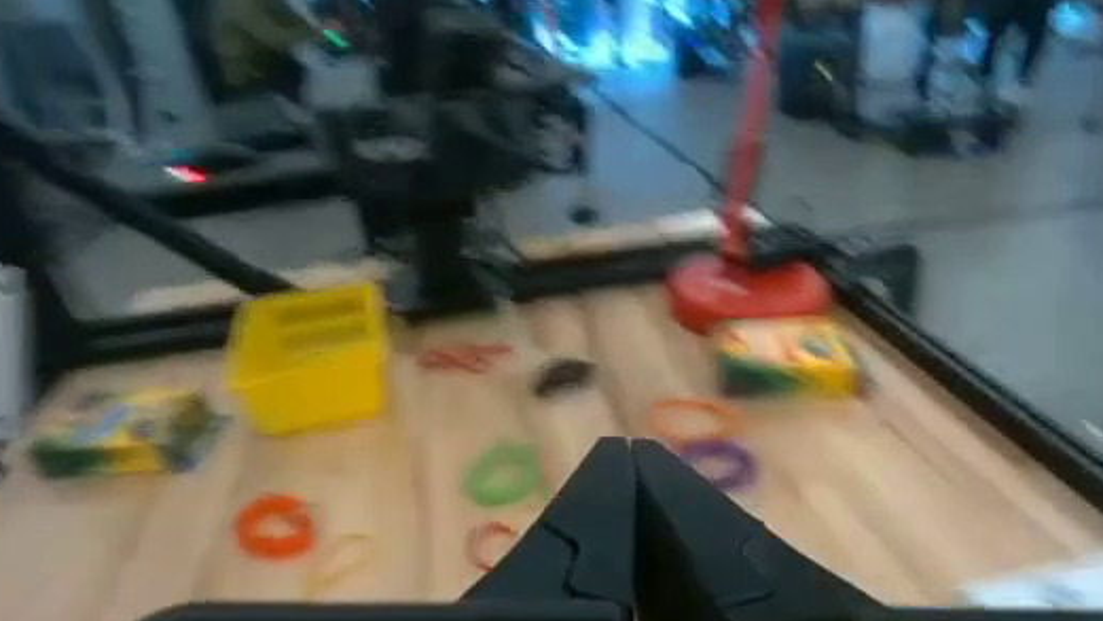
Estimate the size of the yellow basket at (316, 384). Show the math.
True span ≈ 12.1 cm
Opposite edges: (228, 370), (388, 351)
Apparent span = √((388 - 228)² + (370 - 351)²) = 161 px
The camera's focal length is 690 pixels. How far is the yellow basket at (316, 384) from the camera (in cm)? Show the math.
Depth = focal length × true span / apparent span = 690 × 12.1 / 161 = 51.9 cm
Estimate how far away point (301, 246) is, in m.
0.944
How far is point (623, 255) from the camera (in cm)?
74.9
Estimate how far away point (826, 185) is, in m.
3.582
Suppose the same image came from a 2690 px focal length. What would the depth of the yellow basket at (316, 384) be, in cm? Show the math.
Depth = focal length × true span / apparent span = 2690 × 12.1 / 161 = 202.2 cm
